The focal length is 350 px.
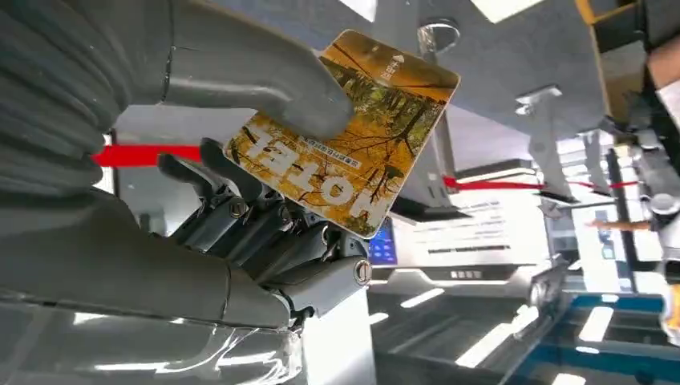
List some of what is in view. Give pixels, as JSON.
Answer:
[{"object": "card", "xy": [346, 131]}]

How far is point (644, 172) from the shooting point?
1.445 meters

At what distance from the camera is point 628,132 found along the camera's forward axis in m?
1.490
